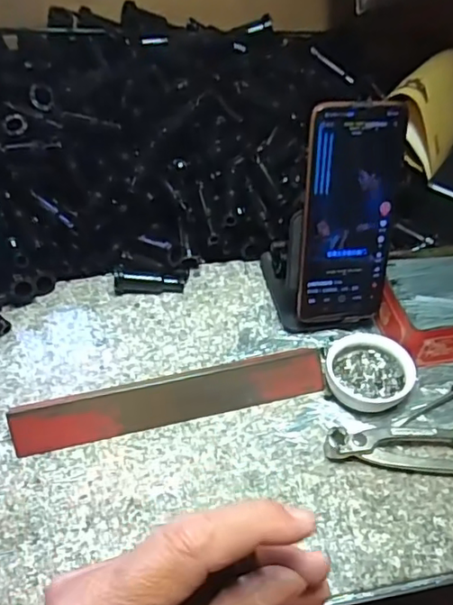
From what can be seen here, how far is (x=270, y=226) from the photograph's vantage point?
59.9cm

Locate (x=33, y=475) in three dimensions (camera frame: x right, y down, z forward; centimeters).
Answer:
(-15.1, 13.5, 41.3)

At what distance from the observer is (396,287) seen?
533 millimetres

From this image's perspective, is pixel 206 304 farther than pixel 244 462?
Yes

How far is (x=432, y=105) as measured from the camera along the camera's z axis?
63.9 centimetres

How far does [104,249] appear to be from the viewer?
22.95 inches

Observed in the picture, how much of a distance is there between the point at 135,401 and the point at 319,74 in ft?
1.456

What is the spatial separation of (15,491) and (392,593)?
0.291m

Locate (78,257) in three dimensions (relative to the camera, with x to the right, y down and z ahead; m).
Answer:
(-0.149, -0.039, 0.586)

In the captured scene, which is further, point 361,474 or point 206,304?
point 206,304

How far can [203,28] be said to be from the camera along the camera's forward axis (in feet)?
2.294

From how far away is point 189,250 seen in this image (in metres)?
0.580

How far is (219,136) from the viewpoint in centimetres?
63.7

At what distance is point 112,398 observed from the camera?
0.450m

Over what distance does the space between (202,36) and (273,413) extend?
416 millimetres

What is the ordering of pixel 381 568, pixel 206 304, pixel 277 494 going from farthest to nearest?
pixel 206 304, pixel 277 494, pixel 381 568

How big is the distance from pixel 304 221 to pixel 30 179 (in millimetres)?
263

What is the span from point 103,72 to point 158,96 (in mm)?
63

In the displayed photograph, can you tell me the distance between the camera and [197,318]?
1.792ft

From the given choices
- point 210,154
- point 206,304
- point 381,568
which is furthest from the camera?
point 210,154

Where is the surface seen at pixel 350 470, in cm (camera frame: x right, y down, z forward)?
(10.0, 13.5, 42.9)

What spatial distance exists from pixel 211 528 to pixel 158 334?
1.279 ft

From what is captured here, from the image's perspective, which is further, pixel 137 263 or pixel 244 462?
pixel 137 263
